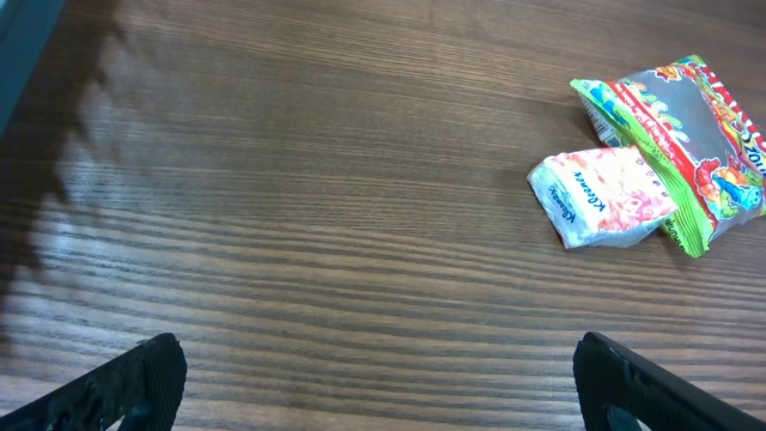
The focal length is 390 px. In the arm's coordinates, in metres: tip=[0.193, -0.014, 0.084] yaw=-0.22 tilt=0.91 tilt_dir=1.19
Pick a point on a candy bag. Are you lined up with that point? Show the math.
Candy bag: pixel (668, 111)
Where the gripper would land, going straight down: (339, 374)
Offset right in the picture ≈ 0.202 m
Offset up in the picture ≈ 0.160 m
Picture right, in the arm's axes = (cos(yaw), sin(yaw)) = (cos(-0.22), sin(-0.22)) = (0.976, -0.218)
Picture up, in the arm's axes = (-sin(yaw), cos(yaw)) = (0.218, 0.976)
Move = offset right × picture right + offset up × picture up = 0.202 × (0.976, -0.218) + 0.160 × (0.218, 0.976) = (0.232, 0.112) m
Target = tip + move = (0.193, -0.014) + (0.232, 0.112) = (0.425, 0.098) m
Distance to move = √(0.232² + 0.112²) = 0.258 m
Lined up (within 0.02 m)? 0.258 ≥ 0.02, so no
